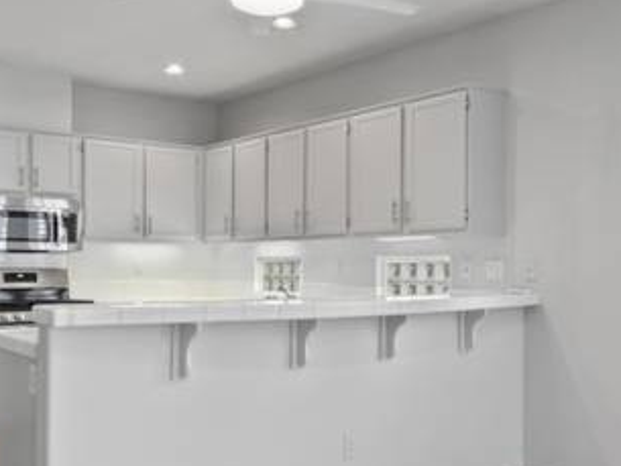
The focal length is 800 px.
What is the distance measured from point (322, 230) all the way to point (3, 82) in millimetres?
2728

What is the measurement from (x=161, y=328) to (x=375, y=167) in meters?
2.39

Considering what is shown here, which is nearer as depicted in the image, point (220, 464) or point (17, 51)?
point (220, 464)

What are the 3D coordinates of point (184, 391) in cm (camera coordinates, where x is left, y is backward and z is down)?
(52, -326, 66)

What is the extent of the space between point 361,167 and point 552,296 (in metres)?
1.52

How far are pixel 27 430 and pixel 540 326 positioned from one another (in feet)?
9.40

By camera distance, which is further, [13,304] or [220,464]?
[13,304]

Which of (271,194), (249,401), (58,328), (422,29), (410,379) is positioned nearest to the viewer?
(58,328)

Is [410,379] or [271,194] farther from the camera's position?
[271,194]

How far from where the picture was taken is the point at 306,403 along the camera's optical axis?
12.1ft

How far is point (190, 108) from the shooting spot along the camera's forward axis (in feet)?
24.7

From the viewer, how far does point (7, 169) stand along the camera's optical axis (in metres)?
6.12

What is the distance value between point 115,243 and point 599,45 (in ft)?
14.0

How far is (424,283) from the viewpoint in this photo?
17.6 feet

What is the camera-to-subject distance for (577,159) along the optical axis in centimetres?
444

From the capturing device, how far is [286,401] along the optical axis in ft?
11.8

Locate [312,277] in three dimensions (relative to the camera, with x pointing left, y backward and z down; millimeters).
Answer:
(-14, -6326, 362)

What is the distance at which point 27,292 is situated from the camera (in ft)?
20.4

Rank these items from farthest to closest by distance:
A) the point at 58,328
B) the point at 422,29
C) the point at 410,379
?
the point at 422,29 → the point at 410,379 → the point at 58,328

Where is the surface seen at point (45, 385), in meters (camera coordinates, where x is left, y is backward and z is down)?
(0.98, -2.92, 0.57)

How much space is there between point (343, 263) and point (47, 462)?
3.40m

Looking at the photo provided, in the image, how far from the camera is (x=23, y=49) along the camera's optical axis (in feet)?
18.7

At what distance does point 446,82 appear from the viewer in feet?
17.3
